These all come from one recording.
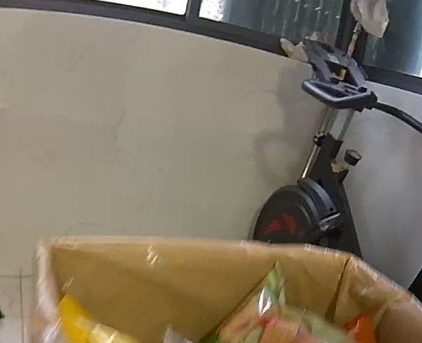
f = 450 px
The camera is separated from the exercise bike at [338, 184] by 1.42 m.
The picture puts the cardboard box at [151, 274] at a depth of 0.35 m.
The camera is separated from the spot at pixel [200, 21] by 1.72 m.
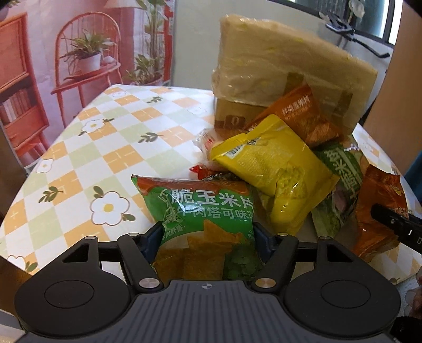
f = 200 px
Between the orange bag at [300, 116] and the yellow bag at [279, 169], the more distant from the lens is the orange bag.
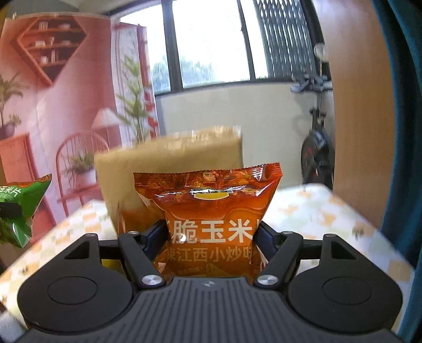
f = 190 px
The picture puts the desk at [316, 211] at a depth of 0.46 m.
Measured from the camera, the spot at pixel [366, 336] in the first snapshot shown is 0.34 m away.
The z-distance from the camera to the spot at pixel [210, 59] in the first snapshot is 1.66 m.
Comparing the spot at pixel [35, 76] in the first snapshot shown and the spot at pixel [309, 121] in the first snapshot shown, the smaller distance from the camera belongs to the spot at pixel [35, 76] in the first snapshot shown.
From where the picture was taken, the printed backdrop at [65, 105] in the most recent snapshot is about 0.91 m away.
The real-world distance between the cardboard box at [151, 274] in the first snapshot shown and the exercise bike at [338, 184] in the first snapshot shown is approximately 1.16 m.
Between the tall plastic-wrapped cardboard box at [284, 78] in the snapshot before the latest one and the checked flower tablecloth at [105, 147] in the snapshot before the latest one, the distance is 0.32 m.
